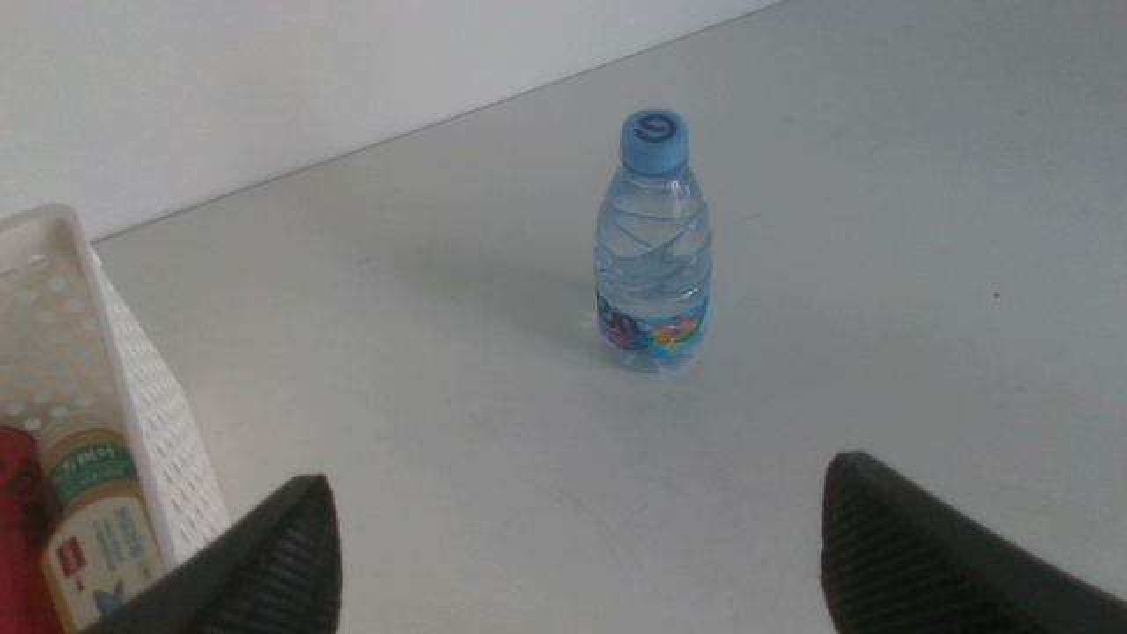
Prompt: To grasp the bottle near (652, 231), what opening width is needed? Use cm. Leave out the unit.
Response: 5.8

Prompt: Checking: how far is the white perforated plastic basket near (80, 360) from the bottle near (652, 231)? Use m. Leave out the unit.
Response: 0.312

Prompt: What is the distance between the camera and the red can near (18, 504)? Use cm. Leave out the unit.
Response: 39.9

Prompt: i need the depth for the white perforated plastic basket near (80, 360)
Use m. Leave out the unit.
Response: 0.430

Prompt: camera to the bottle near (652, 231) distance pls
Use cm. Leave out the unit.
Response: 38.5

